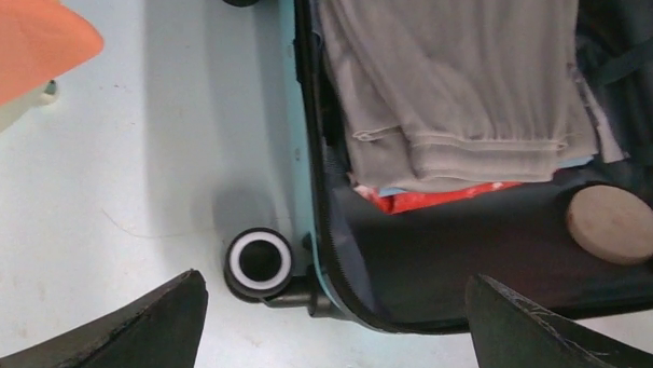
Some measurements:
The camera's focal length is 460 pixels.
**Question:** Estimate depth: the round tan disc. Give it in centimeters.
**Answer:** It's roughly 45.2 centimeters from the lens.

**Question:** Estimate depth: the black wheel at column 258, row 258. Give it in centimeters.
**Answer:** It's roughly 36.0 centimeters from the lens.

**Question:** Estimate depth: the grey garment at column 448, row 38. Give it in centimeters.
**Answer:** It's roughly 39.6 centimeters from the lens.

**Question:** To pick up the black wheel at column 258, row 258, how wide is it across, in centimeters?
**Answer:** About 5.2 centimeters, judging by the image.

